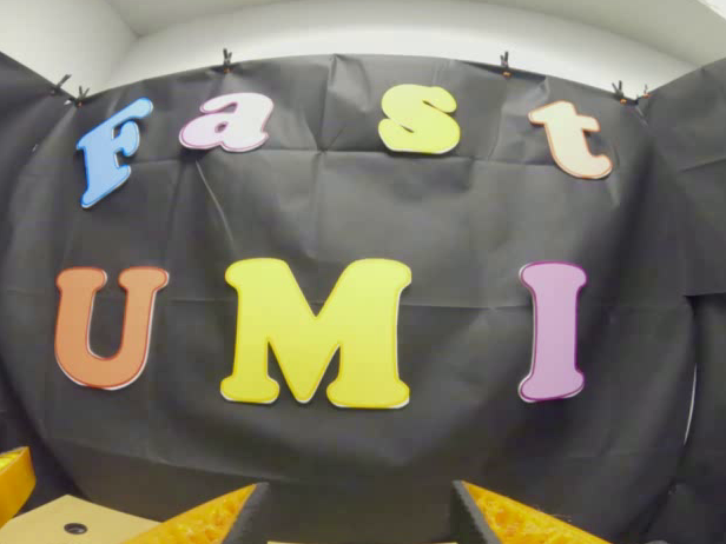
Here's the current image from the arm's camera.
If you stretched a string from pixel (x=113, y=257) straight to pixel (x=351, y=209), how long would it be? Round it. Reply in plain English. Between pixel (x=113, y=257) and pixel (x=351, y=209), the distance is 0.55 m.
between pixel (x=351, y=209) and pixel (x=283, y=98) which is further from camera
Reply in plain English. Between pixel (x=351, y=209) and pixel (x=283, y=98), the greater distance from the camera belongs to pixel (x=283, y=98).
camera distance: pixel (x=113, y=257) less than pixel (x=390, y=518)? no
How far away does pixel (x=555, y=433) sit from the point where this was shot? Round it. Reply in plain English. The photo places pixel (x=555, y=433) at a depth of 0.63 m.
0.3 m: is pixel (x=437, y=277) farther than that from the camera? yes
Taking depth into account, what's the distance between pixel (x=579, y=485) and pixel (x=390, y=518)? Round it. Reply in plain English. From pixel (x=579, y=485) to pixel (x=390, y=518) it is 0.43 m.
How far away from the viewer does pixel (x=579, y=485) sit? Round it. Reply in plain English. From where the picture was taken, pixel (x=579, y=485) is about 0.60 m away.
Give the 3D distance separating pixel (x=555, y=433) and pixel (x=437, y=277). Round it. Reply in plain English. The direct distance between pixel (x=555, y=433) and pixel (x=437, y=277) works out to 0.44 m.
